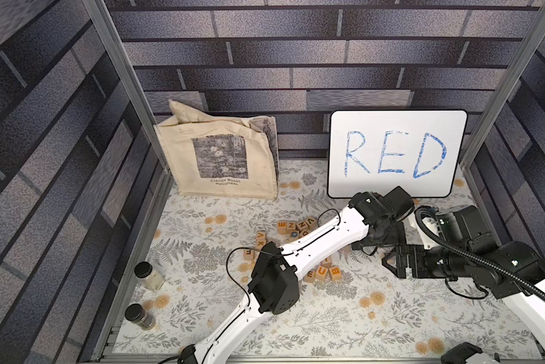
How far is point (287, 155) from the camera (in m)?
1.269
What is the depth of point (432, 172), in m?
1.015
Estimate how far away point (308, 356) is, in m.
0.800
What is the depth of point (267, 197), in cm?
111.5
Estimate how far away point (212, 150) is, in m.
0.999
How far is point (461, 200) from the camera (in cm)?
111.6
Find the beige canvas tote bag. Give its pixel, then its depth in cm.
(204, 153), 100.8 cm
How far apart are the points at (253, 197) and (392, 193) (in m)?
0.558
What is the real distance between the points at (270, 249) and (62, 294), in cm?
53.4
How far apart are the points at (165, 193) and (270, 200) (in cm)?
39.7
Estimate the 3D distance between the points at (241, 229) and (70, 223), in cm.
46.4
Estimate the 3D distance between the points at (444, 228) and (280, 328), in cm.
52.4
